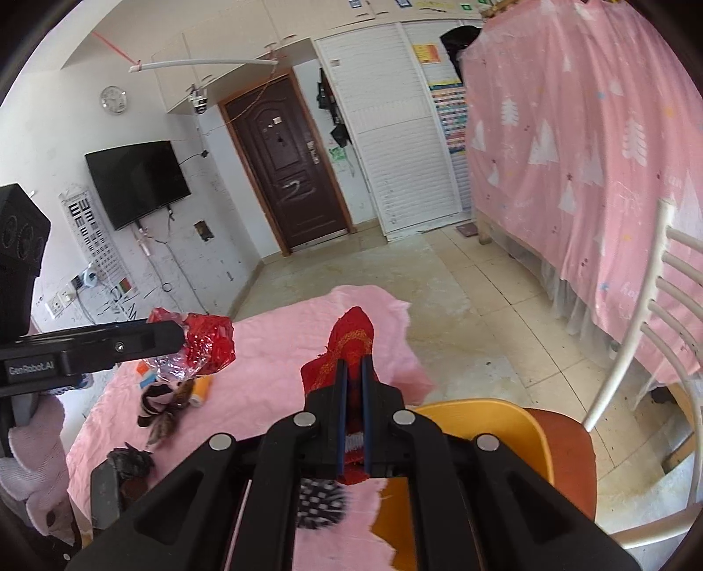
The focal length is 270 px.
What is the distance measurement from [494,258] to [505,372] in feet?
3.212

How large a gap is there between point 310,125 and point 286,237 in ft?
4.344

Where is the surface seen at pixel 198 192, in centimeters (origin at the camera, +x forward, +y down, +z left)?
(207.7, -100.0, 143.6)

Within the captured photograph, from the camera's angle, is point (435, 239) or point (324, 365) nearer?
point (324, 365)

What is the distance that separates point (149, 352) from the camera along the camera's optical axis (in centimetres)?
11.1

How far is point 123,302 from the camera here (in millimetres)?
1109

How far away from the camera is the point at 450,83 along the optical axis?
1.702 metres

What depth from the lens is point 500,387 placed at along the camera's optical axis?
3.061 feet

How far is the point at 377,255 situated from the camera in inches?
90.80

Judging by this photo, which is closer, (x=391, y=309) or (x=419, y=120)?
(x=391, y=309)

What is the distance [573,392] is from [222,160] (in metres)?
3.467

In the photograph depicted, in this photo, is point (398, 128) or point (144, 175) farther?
point (398, 128)

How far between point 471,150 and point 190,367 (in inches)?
76.37

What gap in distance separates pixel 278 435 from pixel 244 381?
0.248 metres

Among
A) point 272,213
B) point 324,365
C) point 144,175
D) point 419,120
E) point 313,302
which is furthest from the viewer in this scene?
point 272,213

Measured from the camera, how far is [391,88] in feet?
5.665

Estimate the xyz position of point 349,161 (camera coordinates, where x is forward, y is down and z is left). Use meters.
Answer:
(2.595, -1.466, 0.025)

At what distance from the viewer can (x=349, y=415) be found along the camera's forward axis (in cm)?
10.0

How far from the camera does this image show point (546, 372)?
0.883 meters

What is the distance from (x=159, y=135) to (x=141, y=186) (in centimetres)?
69.8

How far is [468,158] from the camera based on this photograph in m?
1.574

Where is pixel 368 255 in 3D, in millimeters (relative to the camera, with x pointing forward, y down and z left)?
(2369, -389, -143)

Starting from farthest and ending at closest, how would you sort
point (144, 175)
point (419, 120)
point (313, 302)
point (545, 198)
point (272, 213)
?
point (272, 213)
point (419, 120)
point (144, 175)
point (545, 198)
point (313, 302)
